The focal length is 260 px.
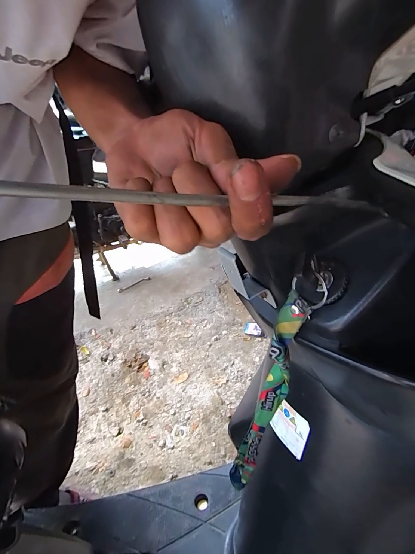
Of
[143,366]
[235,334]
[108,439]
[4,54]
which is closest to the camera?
[4,54]

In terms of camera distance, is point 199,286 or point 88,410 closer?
point 88,410

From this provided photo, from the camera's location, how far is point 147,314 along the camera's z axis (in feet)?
4.028

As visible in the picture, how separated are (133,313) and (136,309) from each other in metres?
0.025

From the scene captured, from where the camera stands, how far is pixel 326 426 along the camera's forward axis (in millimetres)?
296

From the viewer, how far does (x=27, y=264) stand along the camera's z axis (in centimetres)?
37.9

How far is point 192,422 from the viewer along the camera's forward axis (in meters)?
0.858

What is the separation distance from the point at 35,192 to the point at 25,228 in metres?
0.333

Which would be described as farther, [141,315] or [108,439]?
[141,315]

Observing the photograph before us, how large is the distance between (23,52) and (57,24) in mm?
34

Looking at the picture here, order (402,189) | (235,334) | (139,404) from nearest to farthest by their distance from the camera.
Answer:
(402,189) < (139,404) < (235,334)

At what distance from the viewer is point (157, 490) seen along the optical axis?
1.836 ft

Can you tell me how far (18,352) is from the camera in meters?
0.426

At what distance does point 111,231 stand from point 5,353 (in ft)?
3.009

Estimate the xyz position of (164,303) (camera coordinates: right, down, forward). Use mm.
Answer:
(-209, 128, 1272)

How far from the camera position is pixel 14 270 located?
1.214 ft

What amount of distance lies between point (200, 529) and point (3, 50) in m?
0.718

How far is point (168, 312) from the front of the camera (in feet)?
4.058

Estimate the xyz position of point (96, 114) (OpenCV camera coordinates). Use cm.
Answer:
(-9.0, -13.1, 21.3)

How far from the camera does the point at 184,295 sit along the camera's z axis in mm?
1309

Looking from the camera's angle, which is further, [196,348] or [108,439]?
[196,348]

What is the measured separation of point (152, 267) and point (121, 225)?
33.8 cm

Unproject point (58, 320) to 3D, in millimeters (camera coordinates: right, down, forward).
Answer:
(-262, 76, 460)
